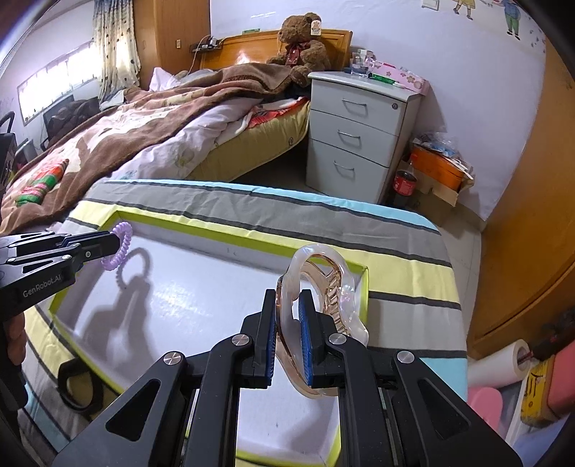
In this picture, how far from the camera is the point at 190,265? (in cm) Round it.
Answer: 20 cm
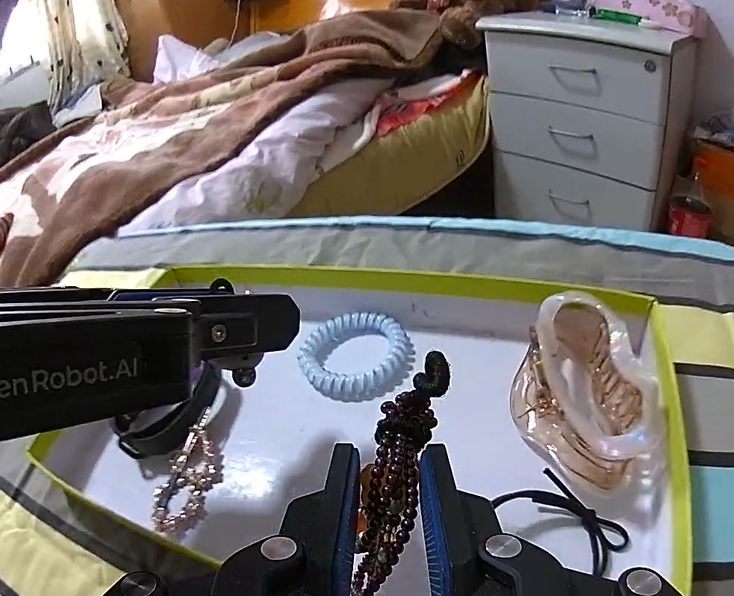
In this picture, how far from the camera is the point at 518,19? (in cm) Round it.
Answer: 79 cm
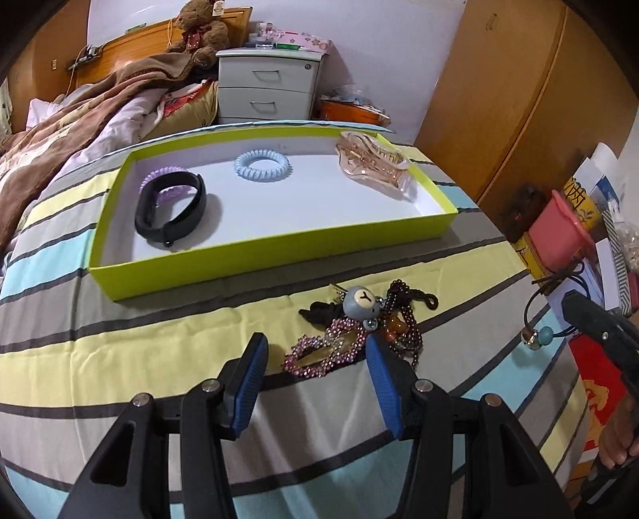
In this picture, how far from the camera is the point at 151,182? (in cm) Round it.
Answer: 15 cm
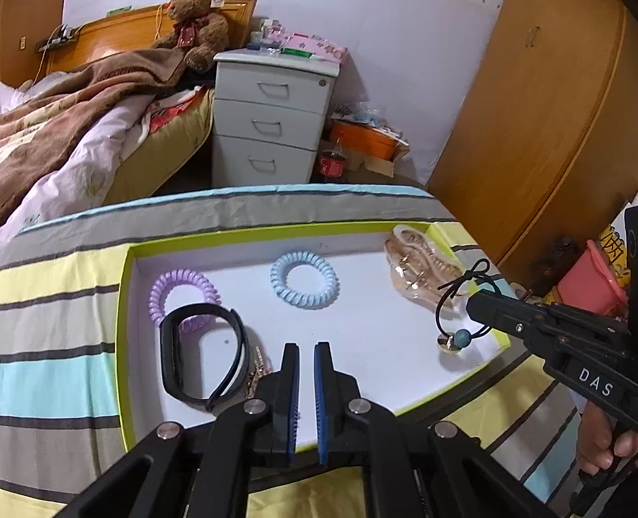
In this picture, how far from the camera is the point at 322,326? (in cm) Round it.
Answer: 20 cm
